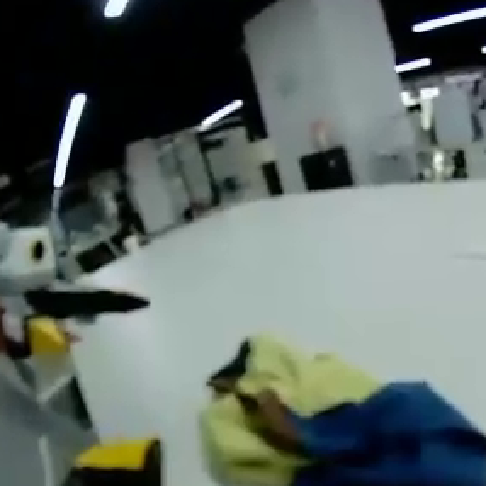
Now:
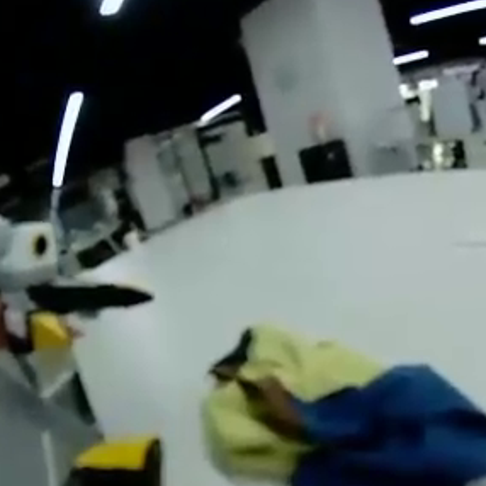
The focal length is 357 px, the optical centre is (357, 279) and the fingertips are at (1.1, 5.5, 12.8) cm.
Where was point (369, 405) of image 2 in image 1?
[366, 420]
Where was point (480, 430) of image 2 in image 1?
[475, 448]
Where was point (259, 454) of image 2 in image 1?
[257, 467]
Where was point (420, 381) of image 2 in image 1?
[417, 397]
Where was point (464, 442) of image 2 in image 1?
[460, 460]
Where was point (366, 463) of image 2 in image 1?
[362, 479]
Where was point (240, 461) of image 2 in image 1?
[238, 473]
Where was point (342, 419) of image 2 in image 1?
[339, 435]
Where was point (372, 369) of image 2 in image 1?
[370, 385]
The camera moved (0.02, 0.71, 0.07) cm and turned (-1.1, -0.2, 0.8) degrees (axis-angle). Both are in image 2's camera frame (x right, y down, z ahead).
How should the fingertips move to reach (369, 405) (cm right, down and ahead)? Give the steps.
In image 1: (366, 420)
Lens distortion: small
Corrected for the turn = (366, 420) rotated by (1.1, 0.2, -0.8) degrees = (369, 412)
Disparity in y = 412 - 405 = 7 px, too small to triangulate
Depth by eye: about 23.9 cm
Right of the camera: about 0.9 cm
Down from the camera: about 8.8 cm
Offset = (right, down, depth) - fingertips = (0.9, 8.8, 23.9) - (1.1, 5.5, 12.8) = (-0.2, 3.3, 11.1) cm
Between the fingers? no
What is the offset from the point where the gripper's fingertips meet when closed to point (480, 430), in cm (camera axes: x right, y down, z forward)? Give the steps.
In image 1: (475, 448)
Lens distortion: too large to triangulate
Depth by eye: about 21.8 cm
Right of the camera: about 8.4 cm
Down from the camera: about 10.3 cm
Offset = (right, down, depth) - fingertips = (8.4, 10.3, 21.8) - (1.1, 5.5, 12.8) = (7.3, 4.8, 9.0) cm
Between the fingers? no
